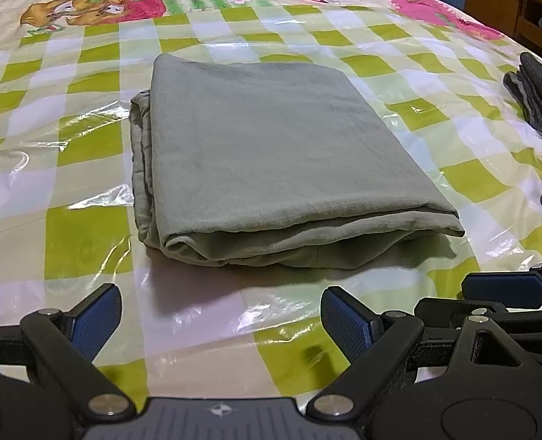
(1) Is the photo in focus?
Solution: Yes, the cloth and the table covering look sharp.
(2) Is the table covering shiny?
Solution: Yes, it's shiny.
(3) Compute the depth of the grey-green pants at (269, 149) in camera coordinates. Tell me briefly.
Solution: Estimated at 26.1 centimetres.
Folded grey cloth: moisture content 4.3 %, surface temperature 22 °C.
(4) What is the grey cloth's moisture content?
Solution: The grey cloth's moisture content is 4.3 %.
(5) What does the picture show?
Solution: A folded grey cloth item lies on a shiny green and white checked table covering, with black gripper parts with dark blue tips in the foreground.
